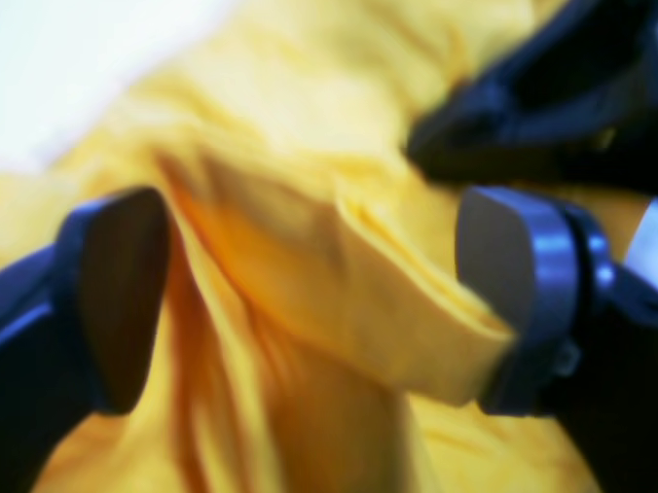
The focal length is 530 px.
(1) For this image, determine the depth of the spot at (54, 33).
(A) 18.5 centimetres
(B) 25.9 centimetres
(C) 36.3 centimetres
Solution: (A) 18.5 centimetres
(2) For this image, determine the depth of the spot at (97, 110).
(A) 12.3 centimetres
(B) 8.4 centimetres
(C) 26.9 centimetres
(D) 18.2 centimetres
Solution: (D) 18.2 centimetres
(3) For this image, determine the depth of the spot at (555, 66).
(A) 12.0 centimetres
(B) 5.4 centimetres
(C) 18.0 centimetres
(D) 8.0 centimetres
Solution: (C) 18.0 centimetres
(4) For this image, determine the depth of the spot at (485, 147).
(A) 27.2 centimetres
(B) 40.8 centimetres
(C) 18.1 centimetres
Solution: (C) 18.1 centimetres
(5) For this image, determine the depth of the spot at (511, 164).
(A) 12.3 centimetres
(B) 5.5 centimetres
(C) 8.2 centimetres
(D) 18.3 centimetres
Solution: (D) 18.3 centimetres
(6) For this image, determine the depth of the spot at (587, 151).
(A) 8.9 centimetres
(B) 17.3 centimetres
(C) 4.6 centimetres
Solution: (B) 17.3 centimetres
